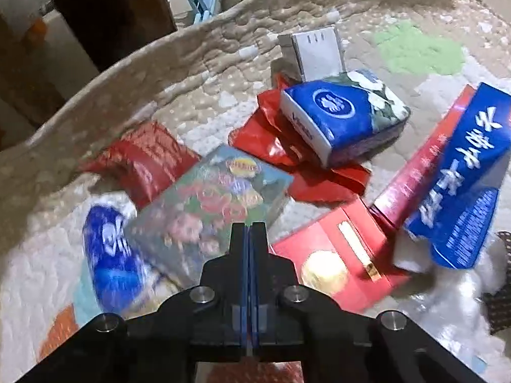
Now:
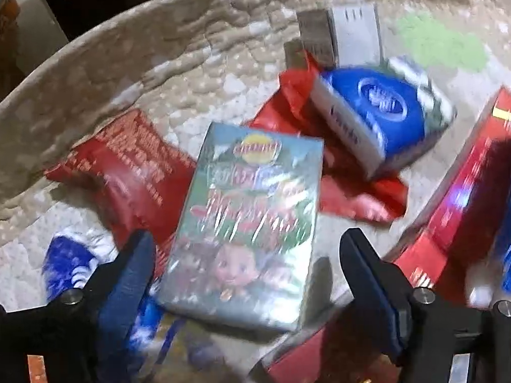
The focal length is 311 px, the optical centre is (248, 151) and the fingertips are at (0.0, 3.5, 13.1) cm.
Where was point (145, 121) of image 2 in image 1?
[161, 127]
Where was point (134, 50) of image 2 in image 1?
[147, 78]
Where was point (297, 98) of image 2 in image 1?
[270, 110]
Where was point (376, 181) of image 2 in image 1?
[336, 169]
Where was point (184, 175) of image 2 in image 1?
[189, 164]
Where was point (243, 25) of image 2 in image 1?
[234, 51]
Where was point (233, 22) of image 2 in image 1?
[225, 49]
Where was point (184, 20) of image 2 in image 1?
[184, 52]
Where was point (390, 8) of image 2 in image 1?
[371, 21]
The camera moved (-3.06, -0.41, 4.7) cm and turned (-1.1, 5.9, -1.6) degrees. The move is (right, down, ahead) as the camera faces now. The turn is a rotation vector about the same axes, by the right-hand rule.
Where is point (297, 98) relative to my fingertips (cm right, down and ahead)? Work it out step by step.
Match in image 1: (270, 110)
Lens distortion: small
Without the rotation = (270, 110) rotated by (1.1, -5.9, 1.6) degrees = (239, 104)
Shift in x = 239 - 297 = -58 px
Pixels from centre = 239 - 248 = -9 px
Depth = (focal length * move right - pixels from centre * move ahead) / shift = (311 * (-3.06) - (-9) * 4.7) / (-58) = (-951.66 - (-42.3)) / (-58) = -909.36 / (-58) = 15.7 cm
Right of the camera = (x - centre x) * depth / focal length = (297 - 248) * 15.7 / 311 = 2.5 cm
Down from the camera = (y - centre y) * depth / focal length = (98 - 151) * 15.7 / 311 = -2.7 cm
Offset = (right, down, depth) - fingertips = (2.5, -2.7, 15.7) - (0.0, 3.5, 13.1) = (2.5, -6.2, 2.6) cm
Would closing now pinch that exact spot? no
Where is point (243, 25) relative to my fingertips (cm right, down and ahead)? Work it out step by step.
Match in image 1: (234, 51)
Lens distortion: small
Without the rotation = (234, 51) rotated by (1.1, -5.9, 1.6) degrees = (204, 43)
Shift in x = 204 - 243 = -39 px
Pixels from centre = 204 - 248 = -44 px
Depth = (focal length * move right - pixels from centre * move ahead) / shift = (311 * (-3.06) - (-44) * 4.7) / (-39) = (-951.66 - (-206.8)) / (-39) = -744.86 / (-39) = 19.1 cm
Right of the camera ≈ -0.3 cm
Down from the camera ≈ -8.2 cm
Offset = (right, down, depth) - fingertips = (-0.3, -8.2, 19.1) - (0.0, 3.5, 13.1) = (-0.3, -11.7, 6.0) cm
Would closing now pinch that exact spot? no
